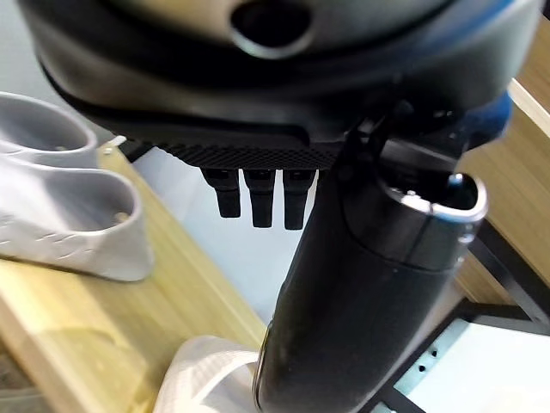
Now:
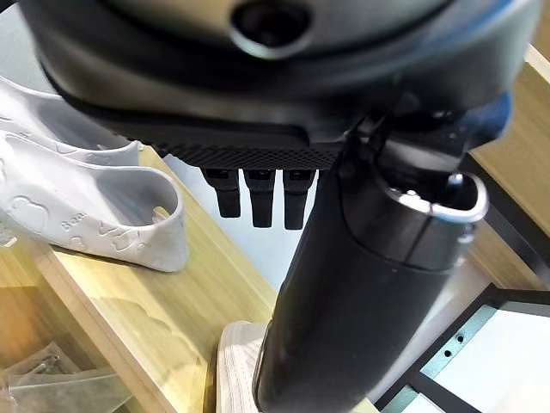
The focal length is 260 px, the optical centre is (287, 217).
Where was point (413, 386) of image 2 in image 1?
[387, 403]
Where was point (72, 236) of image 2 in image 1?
[1, 240]
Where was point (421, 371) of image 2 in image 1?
[395, 387]
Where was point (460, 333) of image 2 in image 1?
[434, 347]
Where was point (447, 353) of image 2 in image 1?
[421, 368]
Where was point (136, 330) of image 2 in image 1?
[63, 347]
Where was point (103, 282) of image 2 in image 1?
[31, 293]
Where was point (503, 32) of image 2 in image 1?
on the gripper
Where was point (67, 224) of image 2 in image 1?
out of view
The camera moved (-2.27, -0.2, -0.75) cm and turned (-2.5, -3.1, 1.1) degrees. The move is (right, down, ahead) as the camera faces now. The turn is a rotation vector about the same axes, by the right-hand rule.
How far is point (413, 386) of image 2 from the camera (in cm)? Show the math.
Same point in image 1: (387, 403)
Lens distortion: small
Corrected for the turn = (387, 403) rotated by (2.5, 3.1, -1.1) degrees = (404, 388)
Shift in x = 404 - 413 = -9 px, too small to triangulate
Depth by eye ≈ 49.8 cm
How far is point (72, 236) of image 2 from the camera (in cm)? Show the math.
Same point in image 1: (1, 240)
Lens distortion: too large to triangulate
Depth by eye ≈ 16.6 cm
